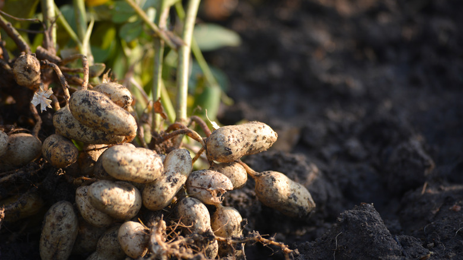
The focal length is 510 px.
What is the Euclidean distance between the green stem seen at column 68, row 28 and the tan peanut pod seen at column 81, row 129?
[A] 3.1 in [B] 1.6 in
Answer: A
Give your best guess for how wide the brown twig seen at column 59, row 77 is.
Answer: 0.1 in.
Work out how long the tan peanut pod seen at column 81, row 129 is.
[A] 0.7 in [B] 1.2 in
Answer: B
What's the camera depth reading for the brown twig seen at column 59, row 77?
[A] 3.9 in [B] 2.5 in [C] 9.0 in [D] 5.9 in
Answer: C
